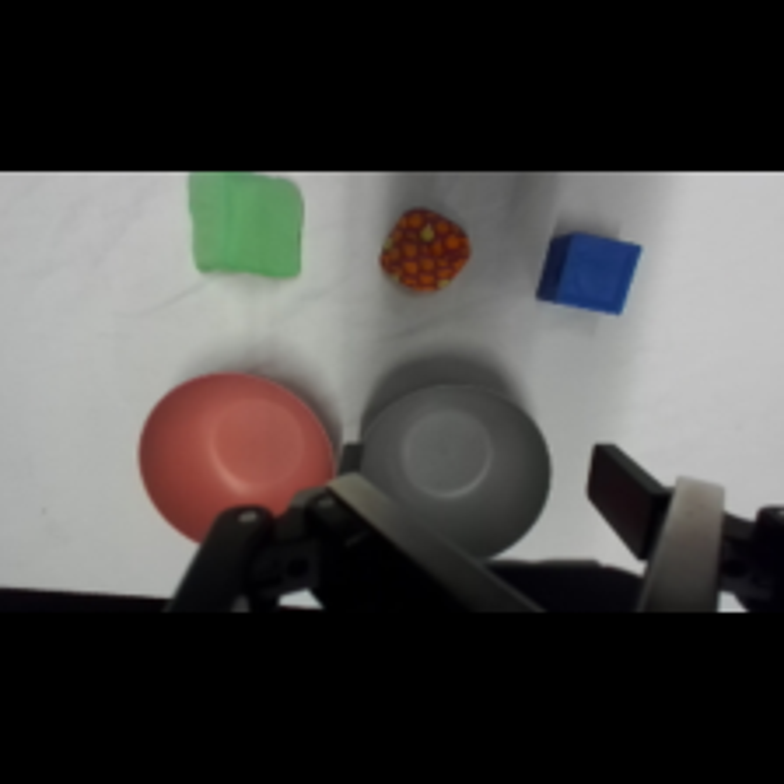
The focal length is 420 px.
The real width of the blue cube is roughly 65mm.
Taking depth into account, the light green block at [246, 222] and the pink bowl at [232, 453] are 222mm apart.
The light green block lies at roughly 338mm from the camera.
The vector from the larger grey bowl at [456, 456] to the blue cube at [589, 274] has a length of 204mm.
